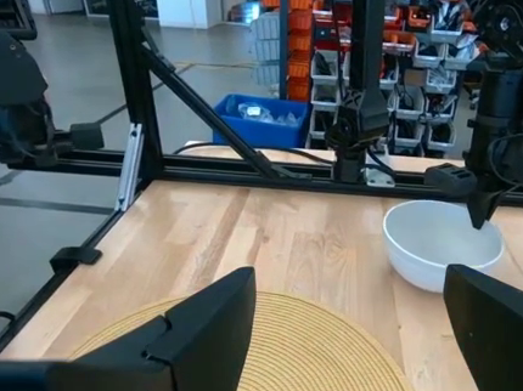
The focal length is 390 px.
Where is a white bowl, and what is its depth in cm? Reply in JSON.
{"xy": [432, 236], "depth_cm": 55.5}
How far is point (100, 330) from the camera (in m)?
0.430
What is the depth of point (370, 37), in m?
0.580
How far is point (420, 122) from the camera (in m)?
2.217
